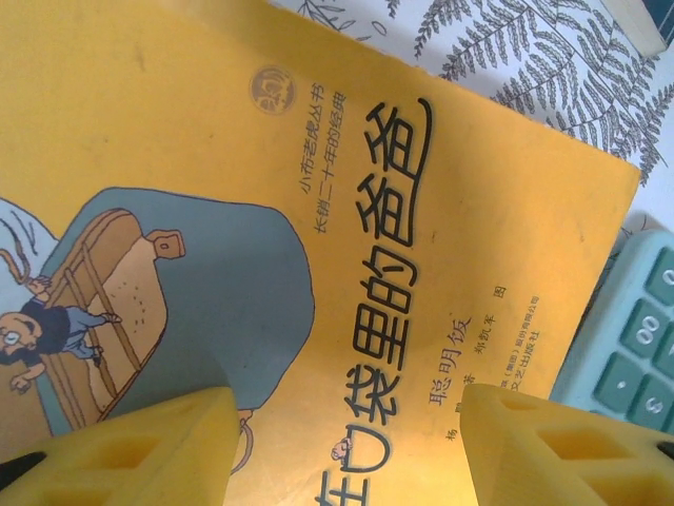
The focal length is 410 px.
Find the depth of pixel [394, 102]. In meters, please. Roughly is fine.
approx. 0.09 m
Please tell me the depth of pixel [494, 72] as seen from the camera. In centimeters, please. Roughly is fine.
approx. 13 cm
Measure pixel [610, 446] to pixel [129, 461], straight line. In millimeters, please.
approx. 81 mm
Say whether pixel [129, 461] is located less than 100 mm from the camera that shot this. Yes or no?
yes
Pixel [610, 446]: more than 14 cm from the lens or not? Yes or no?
no
